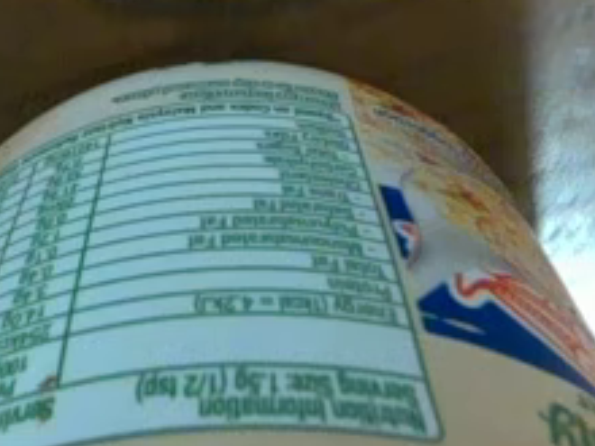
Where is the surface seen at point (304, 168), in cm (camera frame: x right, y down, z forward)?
(0.0, -0.4, 7.0)

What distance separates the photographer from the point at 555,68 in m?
0.090

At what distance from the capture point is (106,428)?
0.169 feet

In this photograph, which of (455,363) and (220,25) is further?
(220,25)

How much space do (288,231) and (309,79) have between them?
0.078 feet

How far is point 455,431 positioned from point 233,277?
0.056 ft

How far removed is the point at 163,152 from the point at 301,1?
0.076ft

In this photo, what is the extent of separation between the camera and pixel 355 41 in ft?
0.285

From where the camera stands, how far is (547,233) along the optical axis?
10.2cm

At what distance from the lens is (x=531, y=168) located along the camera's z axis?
0.319ft

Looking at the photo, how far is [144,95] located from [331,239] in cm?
2.5

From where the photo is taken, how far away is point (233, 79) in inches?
3.16

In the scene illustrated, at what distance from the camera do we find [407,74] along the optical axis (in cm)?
8.9

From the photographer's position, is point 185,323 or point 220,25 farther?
point 220,25

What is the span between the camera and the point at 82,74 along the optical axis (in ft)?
0.284

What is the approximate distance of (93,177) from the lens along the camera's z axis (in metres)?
0.071

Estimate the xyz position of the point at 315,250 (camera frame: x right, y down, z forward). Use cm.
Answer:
(0.1, 0.2, 6.3)

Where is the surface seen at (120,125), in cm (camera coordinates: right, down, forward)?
(-1.6, -0.9, 7.6)

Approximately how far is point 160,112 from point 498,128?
0.123 feet

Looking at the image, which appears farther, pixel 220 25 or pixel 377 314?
pixel 220 25

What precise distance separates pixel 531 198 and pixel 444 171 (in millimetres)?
24
